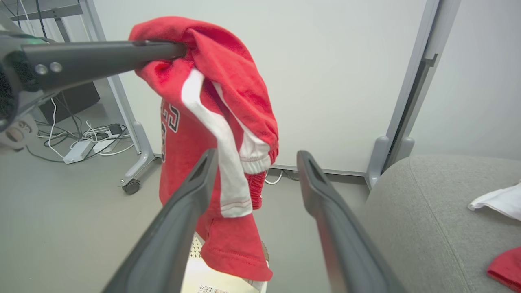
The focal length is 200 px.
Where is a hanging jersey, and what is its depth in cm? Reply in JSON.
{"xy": [227, 101], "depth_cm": 11.9}
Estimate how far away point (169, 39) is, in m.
0.12
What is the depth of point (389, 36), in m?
0.50
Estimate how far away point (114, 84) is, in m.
0.74
